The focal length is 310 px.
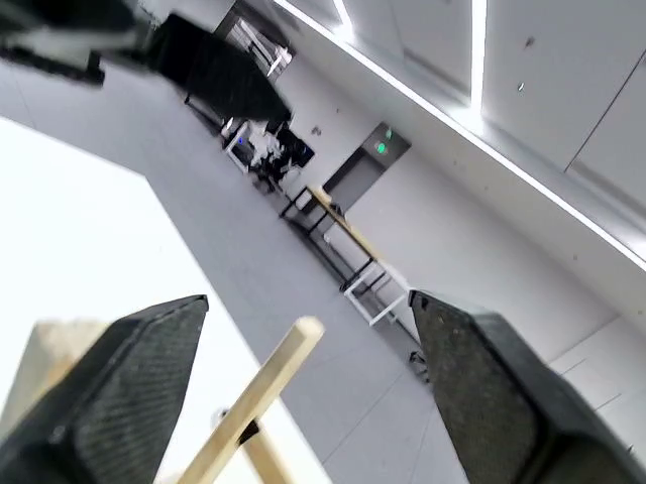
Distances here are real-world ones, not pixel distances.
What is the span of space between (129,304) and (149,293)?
1.79 inches

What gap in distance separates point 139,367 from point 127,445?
0.049 feet

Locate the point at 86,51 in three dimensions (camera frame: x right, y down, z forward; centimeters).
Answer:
(-11.4, -10.9, 15.0)

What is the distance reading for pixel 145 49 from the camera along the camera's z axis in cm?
15.7

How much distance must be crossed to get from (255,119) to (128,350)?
5.99 inches

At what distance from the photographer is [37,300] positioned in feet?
1.161

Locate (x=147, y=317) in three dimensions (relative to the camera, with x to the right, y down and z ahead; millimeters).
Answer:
(-39, 11, 72)

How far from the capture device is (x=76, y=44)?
0.139 m

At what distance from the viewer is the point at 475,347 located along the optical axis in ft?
0.216

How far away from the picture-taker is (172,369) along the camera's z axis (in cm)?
7.8

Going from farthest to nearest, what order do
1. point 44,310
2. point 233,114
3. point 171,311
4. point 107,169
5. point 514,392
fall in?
point 107,169, point 44,310, point 233,114, point 171,311, point 514,392

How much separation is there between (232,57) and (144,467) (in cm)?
18.1

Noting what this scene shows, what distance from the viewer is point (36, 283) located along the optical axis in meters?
0.369

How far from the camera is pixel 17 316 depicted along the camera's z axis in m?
0.324

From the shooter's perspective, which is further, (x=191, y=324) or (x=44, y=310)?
(x=44, y=310)

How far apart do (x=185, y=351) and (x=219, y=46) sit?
6.21 inches

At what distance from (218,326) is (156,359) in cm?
51.0

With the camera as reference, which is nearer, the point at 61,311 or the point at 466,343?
the point at 466,343

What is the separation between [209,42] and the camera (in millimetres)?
159

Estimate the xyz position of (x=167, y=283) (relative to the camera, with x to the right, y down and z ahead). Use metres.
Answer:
(-0.265, 0.024, 0.542)

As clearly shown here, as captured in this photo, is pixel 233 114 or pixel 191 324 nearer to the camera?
pixel 191 324

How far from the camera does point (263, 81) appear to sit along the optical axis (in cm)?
16.6

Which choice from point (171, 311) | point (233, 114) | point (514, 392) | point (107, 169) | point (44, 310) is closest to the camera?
point (514, 392)
